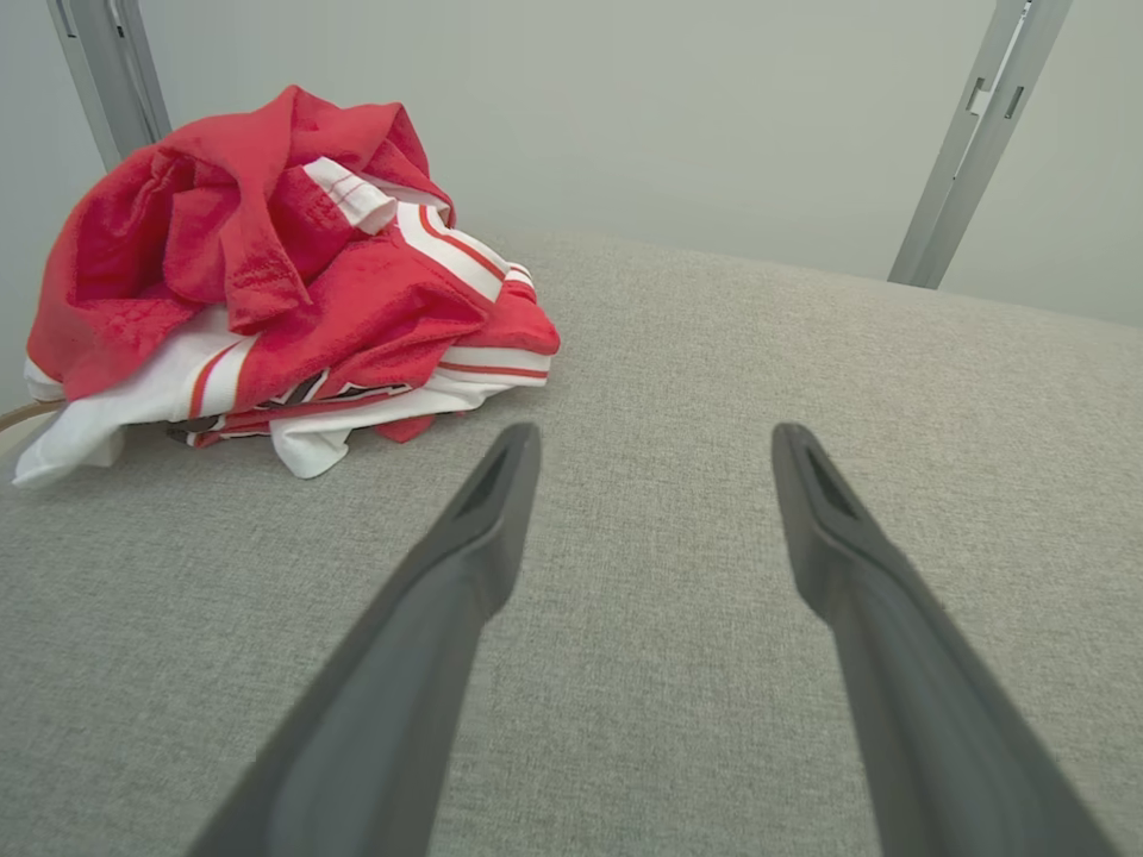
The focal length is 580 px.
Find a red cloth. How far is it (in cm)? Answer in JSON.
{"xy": [205, 227], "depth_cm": 22.3}
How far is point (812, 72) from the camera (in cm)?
64.3
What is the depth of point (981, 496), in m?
0.267
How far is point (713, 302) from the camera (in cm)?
38.6
